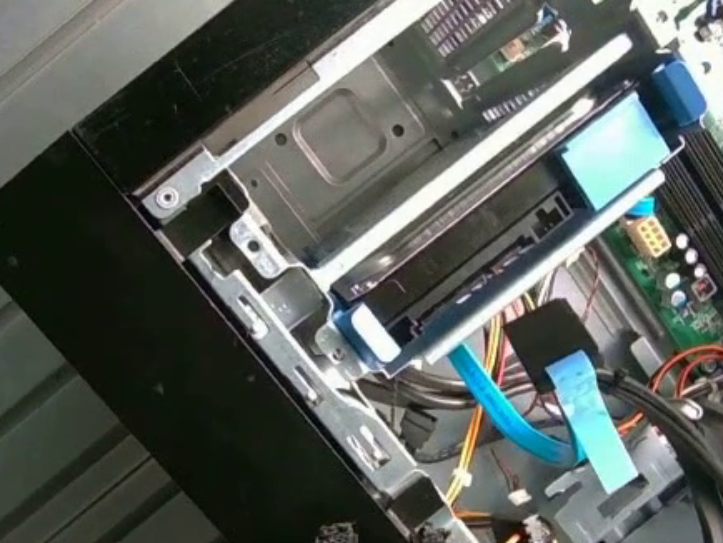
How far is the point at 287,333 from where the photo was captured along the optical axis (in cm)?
16.3

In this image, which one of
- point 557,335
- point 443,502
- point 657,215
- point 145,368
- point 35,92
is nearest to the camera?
point 557,335

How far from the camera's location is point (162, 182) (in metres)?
0.15

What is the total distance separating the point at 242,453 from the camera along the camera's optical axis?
0.16m

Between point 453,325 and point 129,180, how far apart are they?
9.4cm

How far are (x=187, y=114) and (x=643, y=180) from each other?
0.13m

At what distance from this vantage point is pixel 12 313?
0.31m

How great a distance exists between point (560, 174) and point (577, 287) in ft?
0.58

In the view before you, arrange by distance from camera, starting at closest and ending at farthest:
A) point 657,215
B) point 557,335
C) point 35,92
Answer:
point 557,335 < point 35,92 < point 657,215

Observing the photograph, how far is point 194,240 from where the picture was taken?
15.5 cm

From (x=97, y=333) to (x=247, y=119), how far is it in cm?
6.1

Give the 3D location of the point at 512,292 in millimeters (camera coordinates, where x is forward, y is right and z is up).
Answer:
(188, 42, -6)

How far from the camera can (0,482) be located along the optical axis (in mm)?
316

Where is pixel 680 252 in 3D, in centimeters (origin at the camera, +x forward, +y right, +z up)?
(33.4, 15.8, 0.9)

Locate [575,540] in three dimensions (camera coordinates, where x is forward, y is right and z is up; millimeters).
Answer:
(299, 98, -124)

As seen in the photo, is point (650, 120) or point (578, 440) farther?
point (650, 120)

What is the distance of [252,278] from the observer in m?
0.17

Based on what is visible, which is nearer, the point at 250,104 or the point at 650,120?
the point at 250,104

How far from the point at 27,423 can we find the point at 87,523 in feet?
0.20

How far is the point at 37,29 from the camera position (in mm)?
303

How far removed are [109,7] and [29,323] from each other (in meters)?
0.15

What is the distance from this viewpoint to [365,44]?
16.0 centimetres

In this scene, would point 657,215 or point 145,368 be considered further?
point 657,215
